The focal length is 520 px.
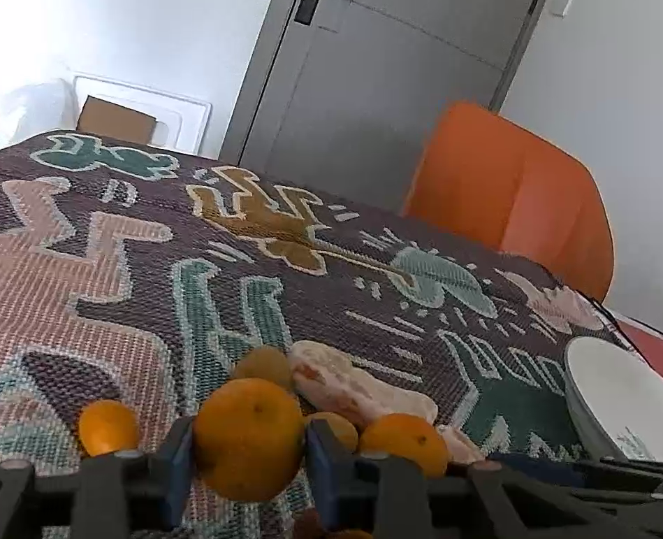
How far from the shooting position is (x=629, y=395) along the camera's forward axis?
1.299 ft

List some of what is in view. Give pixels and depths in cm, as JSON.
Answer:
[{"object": "smaller mandarin", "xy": [107, 426], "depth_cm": 17.2}]

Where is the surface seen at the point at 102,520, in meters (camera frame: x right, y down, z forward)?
(-0.035, 0.039, 0.068)

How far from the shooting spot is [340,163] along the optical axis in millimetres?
1803

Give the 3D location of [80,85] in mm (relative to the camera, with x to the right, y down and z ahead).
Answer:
(-786, -613, 1467)

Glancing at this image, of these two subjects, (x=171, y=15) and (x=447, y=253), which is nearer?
(x=447, y=253)

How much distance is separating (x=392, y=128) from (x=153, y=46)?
2.793 ft

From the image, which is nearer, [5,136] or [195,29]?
[5,136]

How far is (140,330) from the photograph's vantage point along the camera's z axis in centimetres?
24.3

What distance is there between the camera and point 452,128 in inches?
31.72

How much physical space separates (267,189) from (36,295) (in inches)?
11.27

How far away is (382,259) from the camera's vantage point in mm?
449

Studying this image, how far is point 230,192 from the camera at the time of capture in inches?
17.61

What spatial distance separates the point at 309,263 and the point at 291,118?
1.397m

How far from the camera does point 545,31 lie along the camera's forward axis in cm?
160.5

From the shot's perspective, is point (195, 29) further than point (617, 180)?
Yes

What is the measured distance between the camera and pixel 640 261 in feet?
3.683

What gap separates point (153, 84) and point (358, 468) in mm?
1672
